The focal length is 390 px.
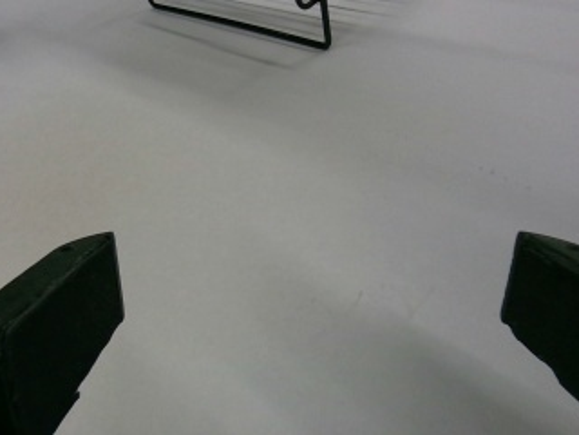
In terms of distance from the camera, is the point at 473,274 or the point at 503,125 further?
the point at 503,125

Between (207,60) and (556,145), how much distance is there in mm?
214

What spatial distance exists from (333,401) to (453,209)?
0.292 feet

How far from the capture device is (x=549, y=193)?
6.27 inches

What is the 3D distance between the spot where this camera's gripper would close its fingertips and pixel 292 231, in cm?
5.7

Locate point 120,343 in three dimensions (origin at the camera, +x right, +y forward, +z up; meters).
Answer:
(-0.066, 0.150, -0.049)

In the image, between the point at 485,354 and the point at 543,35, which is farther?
the point at 543,35

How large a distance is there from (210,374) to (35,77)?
0.981 ft

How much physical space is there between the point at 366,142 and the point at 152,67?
0.578ft

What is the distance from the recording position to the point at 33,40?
14.02 inches

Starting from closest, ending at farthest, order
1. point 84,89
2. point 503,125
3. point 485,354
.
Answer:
point 485,354 → point 503,125 → point 84,89

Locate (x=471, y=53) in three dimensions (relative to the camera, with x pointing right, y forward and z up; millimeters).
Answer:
(102, 224, 92)

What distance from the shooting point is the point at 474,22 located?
0.24 metres

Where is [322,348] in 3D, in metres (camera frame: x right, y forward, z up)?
(0.011, 0.136, -0.045)

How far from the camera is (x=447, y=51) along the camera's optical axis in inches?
9.02

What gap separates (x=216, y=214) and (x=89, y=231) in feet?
0.21

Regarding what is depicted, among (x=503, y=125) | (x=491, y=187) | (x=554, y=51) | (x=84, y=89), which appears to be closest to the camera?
(x=491, y=187)

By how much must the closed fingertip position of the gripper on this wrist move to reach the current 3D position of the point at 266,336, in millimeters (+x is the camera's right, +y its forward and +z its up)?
(-13, 30, -37)

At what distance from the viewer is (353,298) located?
146 mm

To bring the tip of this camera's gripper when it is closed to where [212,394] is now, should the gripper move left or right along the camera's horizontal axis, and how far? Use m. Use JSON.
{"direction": "left", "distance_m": 0.031}

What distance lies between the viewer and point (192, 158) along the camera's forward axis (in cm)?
21.1

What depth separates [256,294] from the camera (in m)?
0.15

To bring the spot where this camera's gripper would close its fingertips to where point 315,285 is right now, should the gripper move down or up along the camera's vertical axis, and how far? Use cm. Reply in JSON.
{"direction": "down", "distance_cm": 2.0}

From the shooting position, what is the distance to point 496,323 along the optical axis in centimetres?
13.2

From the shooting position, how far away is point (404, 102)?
0.684ft

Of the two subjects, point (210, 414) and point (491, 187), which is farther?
point (491, 187)

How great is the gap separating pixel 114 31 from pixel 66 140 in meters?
0.14
